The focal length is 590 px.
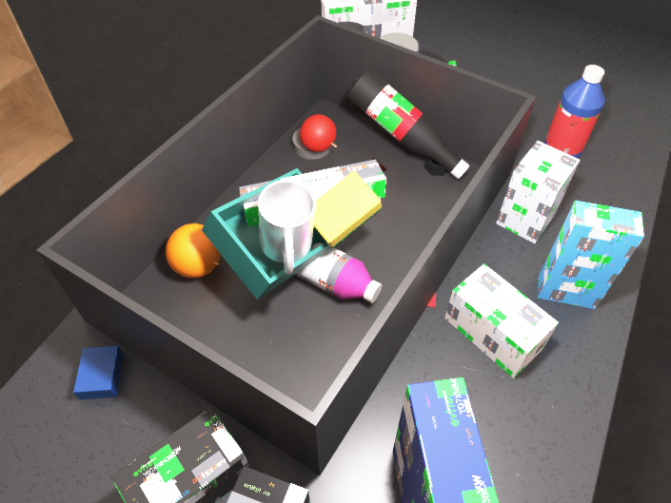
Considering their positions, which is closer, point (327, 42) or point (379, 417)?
point (379, 417)

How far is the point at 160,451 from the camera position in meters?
0.667

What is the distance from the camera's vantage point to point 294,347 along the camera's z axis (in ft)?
2.682

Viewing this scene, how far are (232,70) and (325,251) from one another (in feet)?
5.426

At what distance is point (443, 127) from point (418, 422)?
23.92 inches

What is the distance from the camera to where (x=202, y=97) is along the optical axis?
218.3cm

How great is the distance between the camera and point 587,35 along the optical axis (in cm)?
126.7

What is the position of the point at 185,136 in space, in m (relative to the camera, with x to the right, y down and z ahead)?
(-0.213, -0.163, 0.836)

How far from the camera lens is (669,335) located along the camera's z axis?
158.5 cm

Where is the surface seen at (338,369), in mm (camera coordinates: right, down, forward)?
(4, 159, 798)

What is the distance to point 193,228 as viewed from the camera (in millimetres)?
844

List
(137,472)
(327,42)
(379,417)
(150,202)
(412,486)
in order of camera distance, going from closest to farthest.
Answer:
(412,486) < (137,472) < (379,417) < (150,202) < (327,42)

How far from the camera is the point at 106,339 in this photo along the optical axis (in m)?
0.830

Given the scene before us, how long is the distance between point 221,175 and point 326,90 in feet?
0.958

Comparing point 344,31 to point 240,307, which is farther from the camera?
point 344,31

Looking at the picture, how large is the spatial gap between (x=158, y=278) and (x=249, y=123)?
289 mm

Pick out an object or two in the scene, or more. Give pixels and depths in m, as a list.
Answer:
- block (98, 373): 0.773 m
- bottle (577, 113): 0.954 m
- box (589, 254): 0.763 m

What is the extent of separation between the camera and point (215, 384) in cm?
68.7
